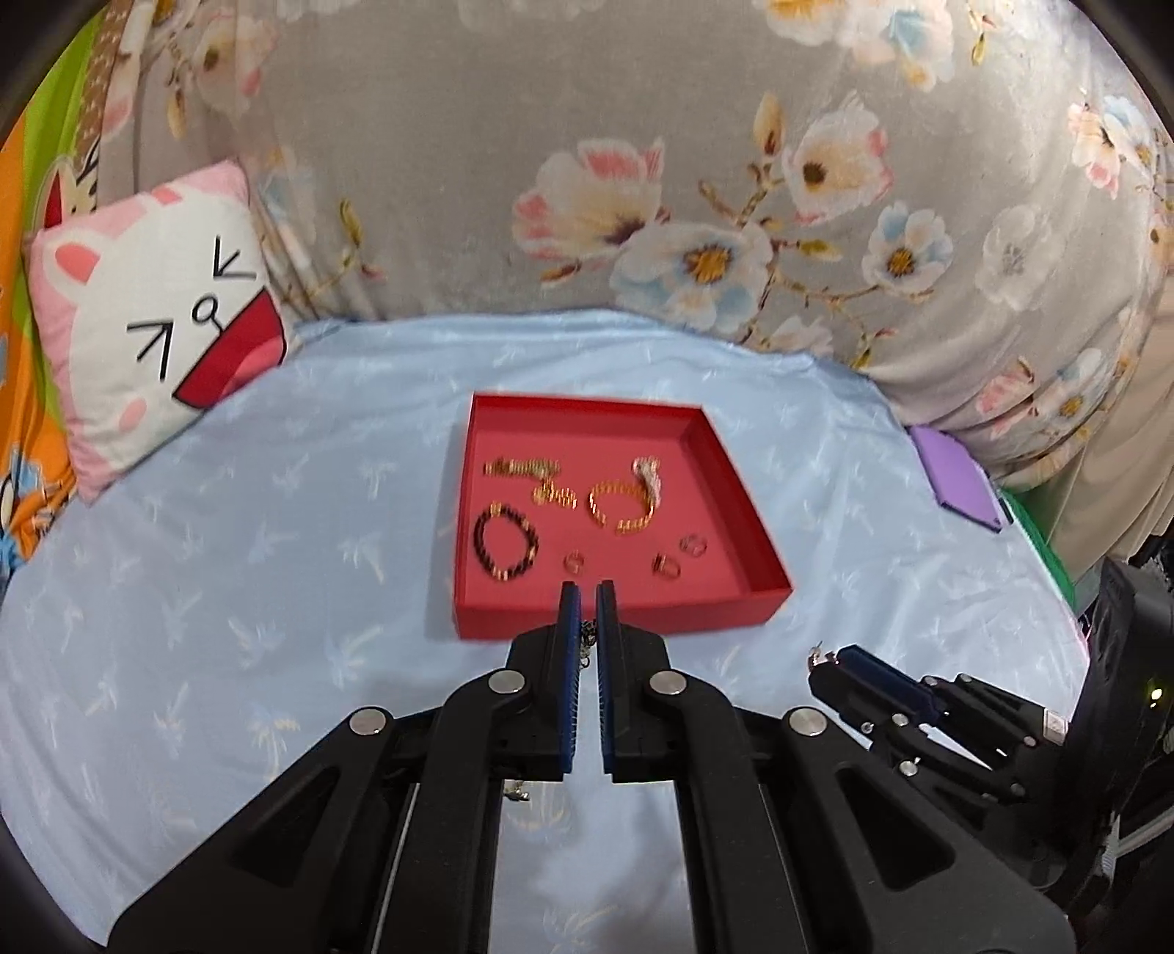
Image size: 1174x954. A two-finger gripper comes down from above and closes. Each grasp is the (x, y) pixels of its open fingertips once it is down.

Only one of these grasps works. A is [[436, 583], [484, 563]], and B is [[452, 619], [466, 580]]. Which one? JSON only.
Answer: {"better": "A", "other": "too_narrow"}

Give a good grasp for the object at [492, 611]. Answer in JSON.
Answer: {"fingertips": [[439, 583], [482, 569]]}

